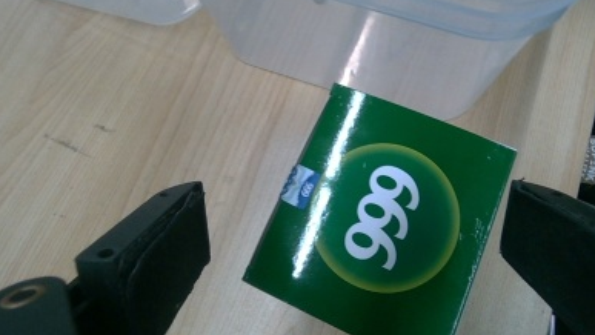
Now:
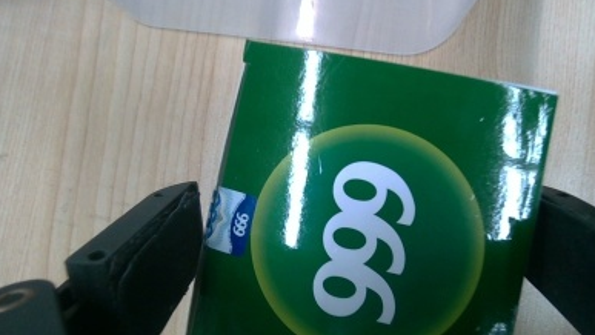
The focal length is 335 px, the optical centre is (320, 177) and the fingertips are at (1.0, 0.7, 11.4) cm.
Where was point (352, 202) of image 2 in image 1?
[380, 189]
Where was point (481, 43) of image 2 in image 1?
[485, 123]
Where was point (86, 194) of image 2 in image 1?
[165, 171]
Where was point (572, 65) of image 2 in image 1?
[550, 152]
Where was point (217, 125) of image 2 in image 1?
[278, 141]
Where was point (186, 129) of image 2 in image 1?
[254, 140]
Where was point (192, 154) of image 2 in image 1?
[254, 158]
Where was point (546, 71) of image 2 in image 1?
[530, 152]
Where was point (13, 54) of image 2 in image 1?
[142, 62]
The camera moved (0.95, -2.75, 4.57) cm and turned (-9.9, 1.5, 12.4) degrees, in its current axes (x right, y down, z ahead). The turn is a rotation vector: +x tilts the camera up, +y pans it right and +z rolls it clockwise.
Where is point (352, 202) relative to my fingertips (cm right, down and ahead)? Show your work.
In image 1: (380, 189)
Lens distortion: small
Without the rotation = (380, 189) rotated by (9.9, -1.5, -12.4) degrees = (367, 119)
Parallax in y = 119 - 202 = -83 px
Pixels from centre = 119 - 177 = -58 px
Depth = (focal length * move down - pixels from centre * move ahead) / parallax = (335 * (-2.75) - (-58) * 4.57) / (-83) = (-921.25 - (-265.06)) / (-83) = -656.19 / (-83) = 7.9 cm
Right of the camera = (x - centre x) * depth / focal length = (352 - 320) * 7.9 / 335 = 0.8 cm
Down from the camera = (y - centre y) * depth / focal length = (202 - 177) * 7.9 / 335 = 0.6 cm
Offset = (right, down, depth) - fingertips = (0.8, 0.6, 7.9) - (1.0, 0.7, 11.4) = (-0.2, -0.1, -3.5) cm
Between the fingers? maybe
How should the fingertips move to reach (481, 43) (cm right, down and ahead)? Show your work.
In image 1: (485, 123)
Lens distortion: small
Without the rotation = (485, 123) rotated by (9.9, -1.5, -12.4) degrees = (460, 27)
Parallax in x = 460 - 481 = -21 px
Pixels from centre = 460 - 320 = 140 px
Depth = (focal length * move right - pixels from centre * move ahead) / parallax = (335 * 0.95 - 140 * 4.57) / (-21) = (318.25 - 639.8) / (-21) = -321.55 / (-21) = 15.3 cm
Right of the camera ≈ 7.5 cm
Down from the camera ≈ -6.2 cm
Offset = (right, down, depth) - fingertips = (7.5, -6.2, 15.3) - (1.0, 0.7, 11.4) = (6.5, -6.9, 3.9) cm
Between the fingers? no
